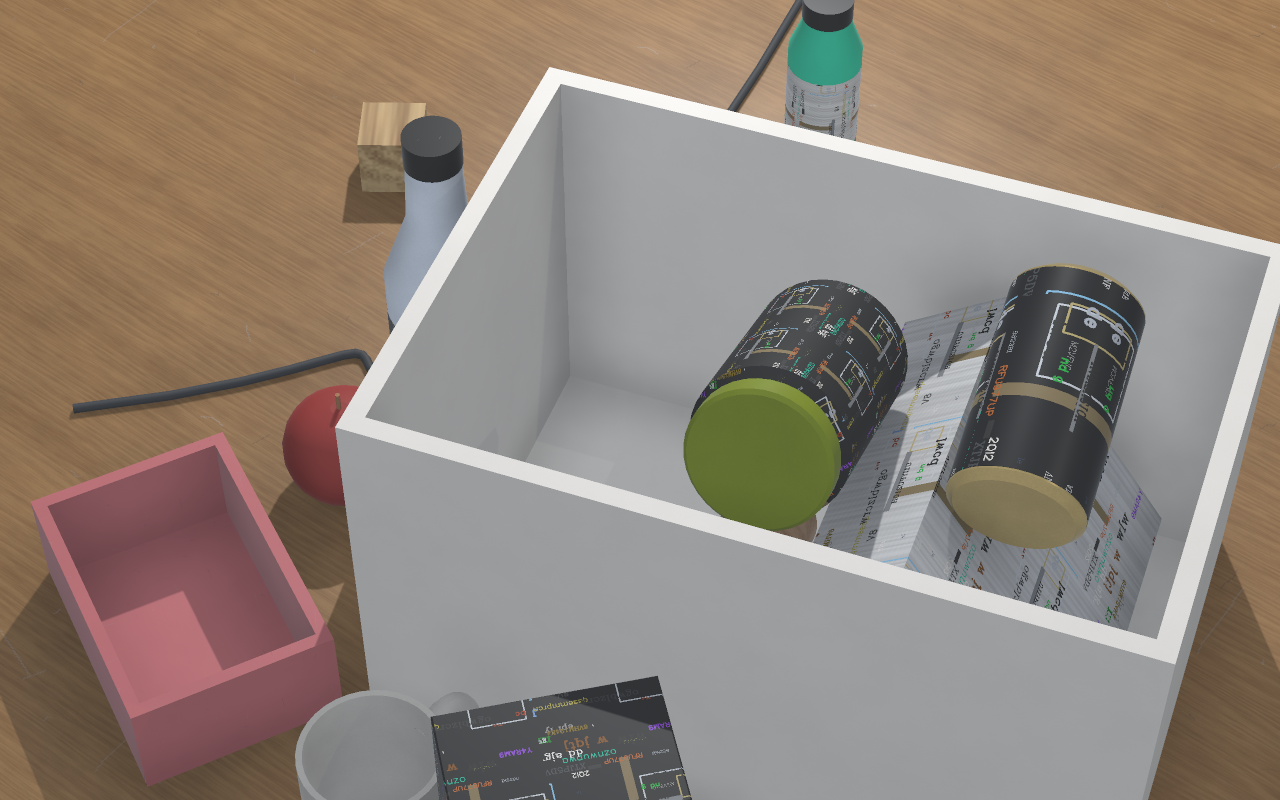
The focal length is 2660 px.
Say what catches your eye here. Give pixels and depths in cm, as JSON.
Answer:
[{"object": "bin", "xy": [187, 607], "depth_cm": 139.2}, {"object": "cube", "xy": [384, 144], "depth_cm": 158.0}]

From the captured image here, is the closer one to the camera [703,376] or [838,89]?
[703,376]

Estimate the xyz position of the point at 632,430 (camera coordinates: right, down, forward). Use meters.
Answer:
(-0.004, 0.017, 1.474)

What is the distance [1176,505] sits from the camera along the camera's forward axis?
1.401 meters

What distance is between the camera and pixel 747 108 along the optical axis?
165.7cm

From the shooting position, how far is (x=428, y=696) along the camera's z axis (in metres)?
1.318

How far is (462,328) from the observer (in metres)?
1.291

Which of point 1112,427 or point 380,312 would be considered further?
point 380,312

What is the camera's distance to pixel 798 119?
5.225ft

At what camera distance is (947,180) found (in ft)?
4.247

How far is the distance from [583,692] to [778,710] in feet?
0.370

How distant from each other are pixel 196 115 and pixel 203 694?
0.488m

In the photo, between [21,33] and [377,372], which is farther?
[21,33]

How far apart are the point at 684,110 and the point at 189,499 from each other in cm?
33.9

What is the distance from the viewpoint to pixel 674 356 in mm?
1458

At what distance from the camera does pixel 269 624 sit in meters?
1.384

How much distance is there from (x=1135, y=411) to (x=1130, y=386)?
1.8cm

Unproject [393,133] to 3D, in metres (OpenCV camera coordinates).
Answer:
(-0.147, -0.159, 1.586)
